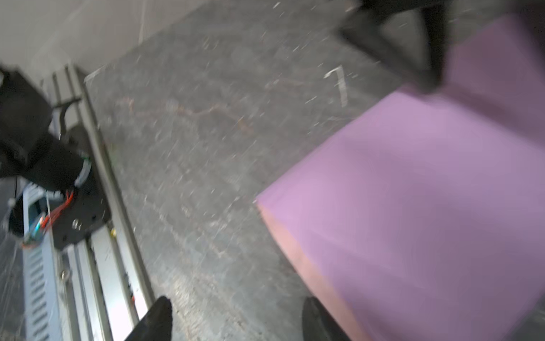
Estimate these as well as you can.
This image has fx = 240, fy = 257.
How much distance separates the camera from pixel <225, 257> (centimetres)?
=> Looks like 23.9 cm.
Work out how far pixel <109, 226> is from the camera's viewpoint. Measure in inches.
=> Depth: 10.7 in.
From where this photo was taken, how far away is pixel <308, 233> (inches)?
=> Roughly 6.1 in.
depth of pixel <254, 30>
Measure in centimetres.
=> 42.4 cm or so.
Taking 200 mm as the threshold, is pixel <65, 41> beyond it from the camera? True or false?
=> True
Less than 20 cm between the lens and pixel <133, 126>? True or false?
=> False
